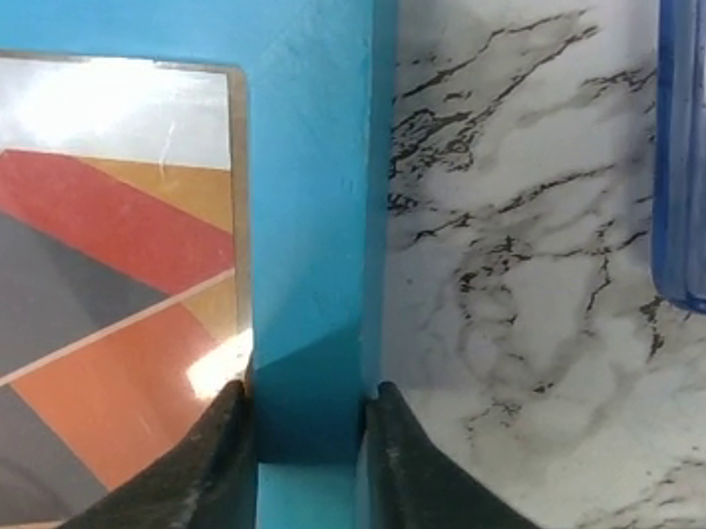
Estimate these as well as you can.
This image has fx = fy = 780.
closer to viewer the surface at (705, 402) vs the surface at (309, 50)	The surface at (309, 50).
closer to viewer the surface at (26, 237) vs the surface at (524, 48)	The surface at (524, 48).
closer to viewer the surface at (518, 452) vs the surface at (253, 162)	The surface at (253, 162).
Distance (the surface at (705, 402), the surface at (518, 452))	0.04 m.
the surface at (106, 307) observed depth	0.15 m.
